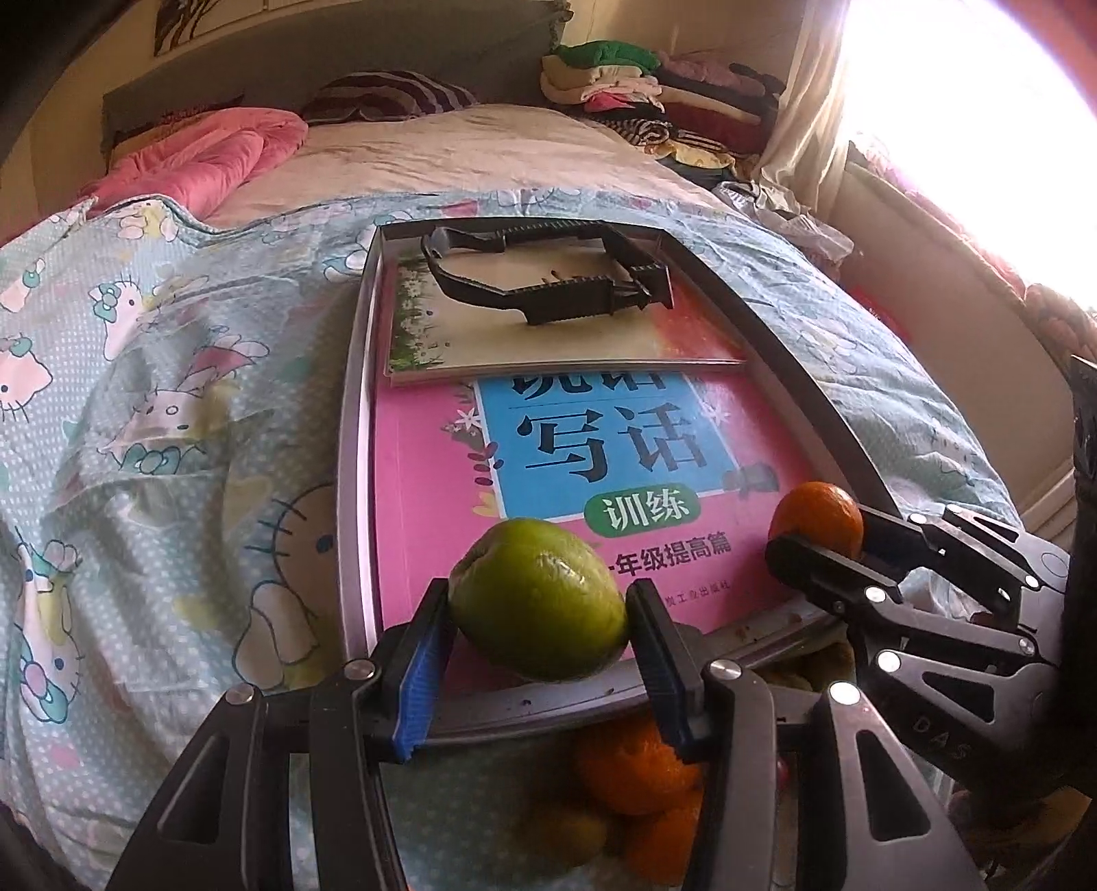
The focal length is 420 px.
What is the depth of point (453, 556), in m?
0.146
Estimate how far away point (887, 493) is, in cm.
15.3
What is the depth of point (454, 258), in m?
0.251
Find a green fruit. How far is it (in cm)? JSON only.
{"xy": [535, 598], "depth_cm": 9.3}
